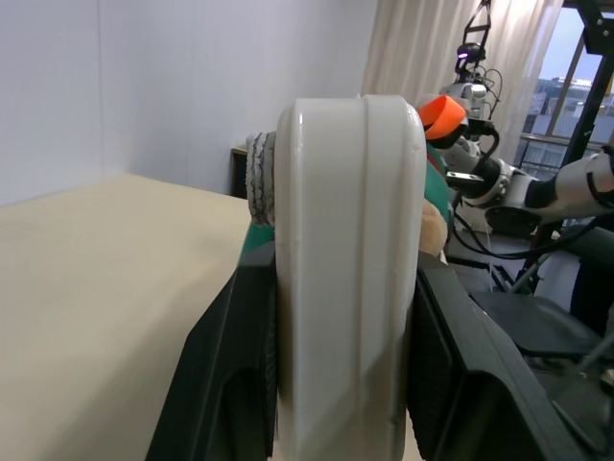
Input: Estimate the camera's range to the box at pixel [349, 269].
(A) 68mm
(B) 139mm
Output: A
Input: Estimate the camera's range to point [425, 447].
(A) 38mm
(B) 64mm
Output: B
Input: Estimate the camera's range to point [387, 102].
(A) 37mm
(B) 70mm
(C) 132mm
Output: B
Input: Estimate the camera's range to point [312, 351].
(A) 70mm
(B) 43mm
Output: A
